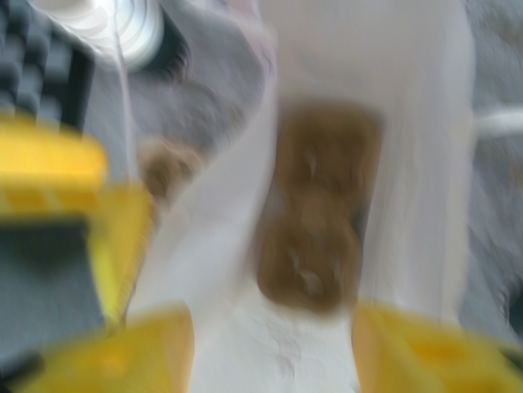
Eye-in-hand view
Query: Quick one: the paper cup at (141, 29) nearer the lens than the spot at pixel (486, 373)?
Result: no
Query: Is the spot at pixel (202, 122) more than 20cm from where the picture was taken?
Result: yes
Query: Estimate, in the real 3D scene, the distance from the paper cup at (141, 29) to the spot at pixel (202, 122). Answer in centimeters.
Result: 13.5cm
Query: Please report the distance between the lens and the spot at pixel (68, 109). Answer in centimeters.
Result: 45.9cm
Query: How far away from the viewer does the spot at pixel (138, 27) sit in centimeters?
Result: 32.4cm
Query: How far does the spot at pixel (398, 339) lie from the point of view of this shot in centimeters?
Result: 6.9cm
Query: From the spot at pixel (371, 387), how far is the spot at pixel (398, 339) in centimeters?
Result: 1.7cm
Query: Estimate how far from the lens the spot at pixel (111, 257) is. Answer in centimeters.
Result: 8.8cm
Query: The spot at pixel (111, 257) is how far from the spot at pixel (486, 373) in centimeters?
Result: 8.5cm
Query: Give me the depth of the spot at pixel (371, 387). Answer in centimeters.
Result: 7.8cm
